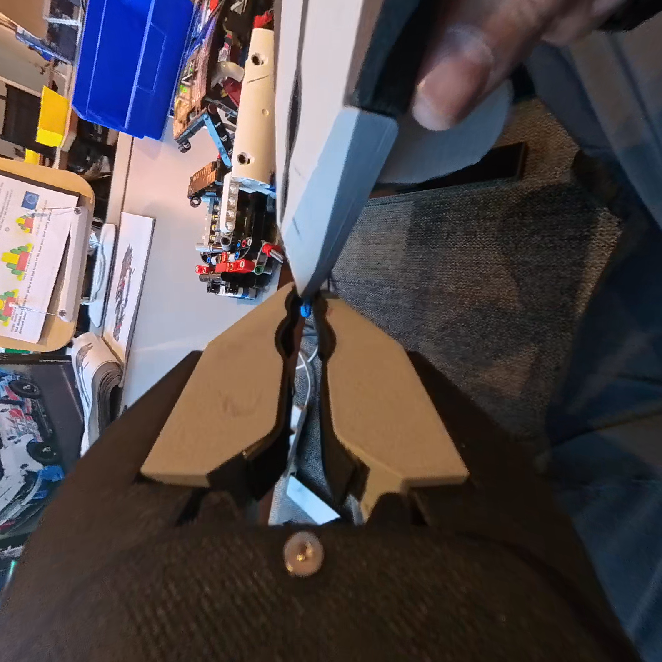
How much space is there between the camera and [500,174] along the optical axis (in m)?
0.784

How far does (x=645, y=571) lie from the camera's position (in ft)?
0.647

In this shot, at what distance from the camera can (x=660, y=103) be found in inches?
7.90

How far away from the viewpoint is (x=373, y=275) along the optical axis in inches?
41.35

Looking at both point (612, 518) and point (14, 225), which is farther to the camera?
point (14, 225)

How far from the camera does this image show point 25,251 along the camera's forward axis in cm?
56.8

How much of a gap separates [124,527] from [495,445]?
0.072 metres

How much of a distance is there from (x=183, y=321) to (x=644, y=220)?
44.5cm

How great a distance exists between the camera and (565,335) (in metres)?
0.706

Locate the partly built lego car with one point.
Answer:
[240, 196]

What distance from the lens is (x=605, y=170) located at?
0.600m

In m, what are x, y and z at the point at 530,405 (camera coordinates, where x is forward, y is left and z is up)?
(0.738, -0.410, -0.153)

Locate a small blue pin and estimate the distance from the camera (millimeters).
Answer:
(305, 308), 130 millimeters

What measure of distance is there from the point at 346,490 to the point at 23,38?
238.0cm

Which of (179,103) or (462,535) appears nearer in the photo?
(462,535)

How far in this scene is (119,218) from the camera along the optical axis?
0.652 metres

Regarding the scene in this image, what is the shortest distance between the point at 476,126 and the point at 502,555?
102mm

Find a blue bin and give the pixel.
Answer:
(128, 50)

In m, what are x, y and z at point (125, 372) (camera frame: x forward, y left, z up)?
(0.510, 0.328, -0.064)

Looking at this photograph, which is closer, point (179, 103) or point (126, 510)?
point (126, 510)
